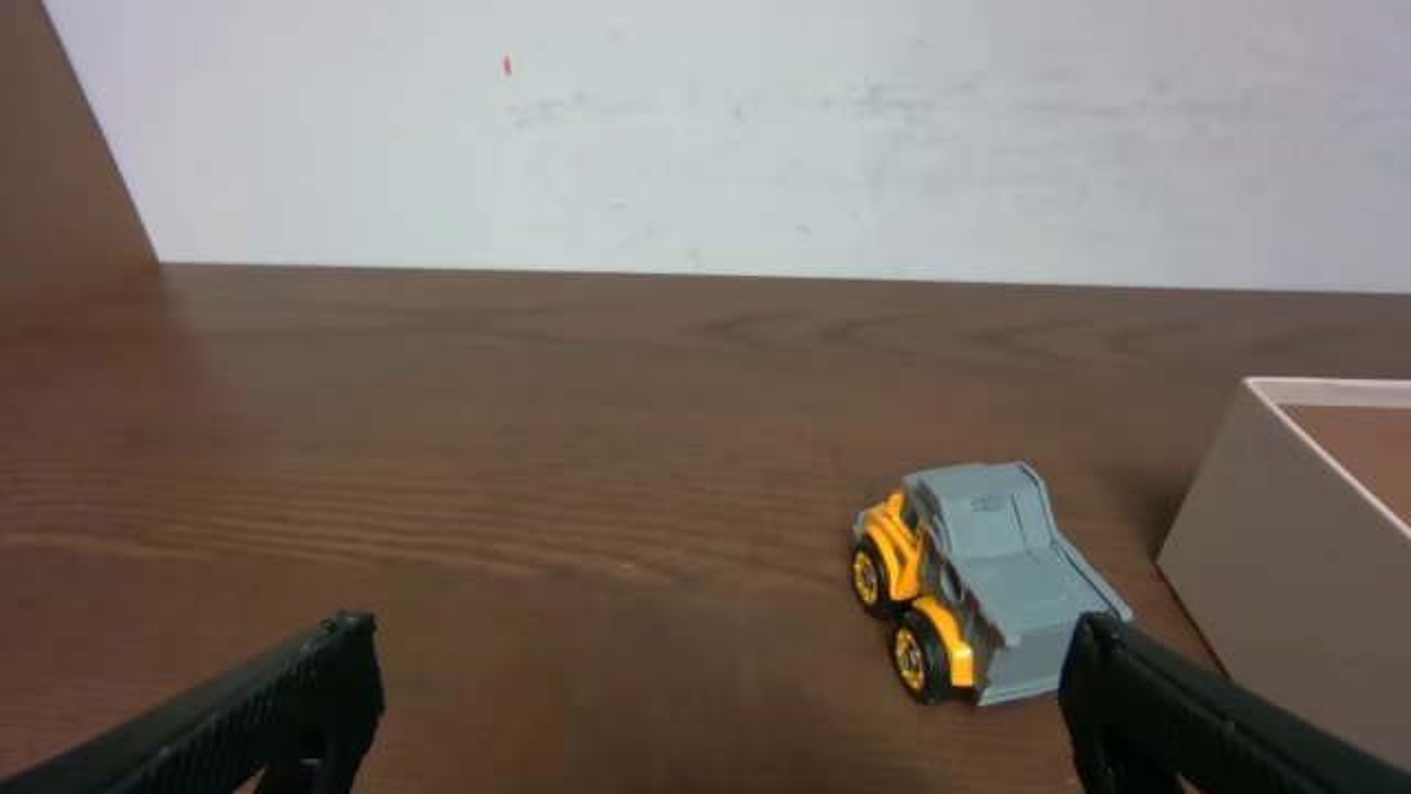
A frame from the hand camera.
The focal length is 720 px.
Edge to edge, the truck spans 7.7 cm.
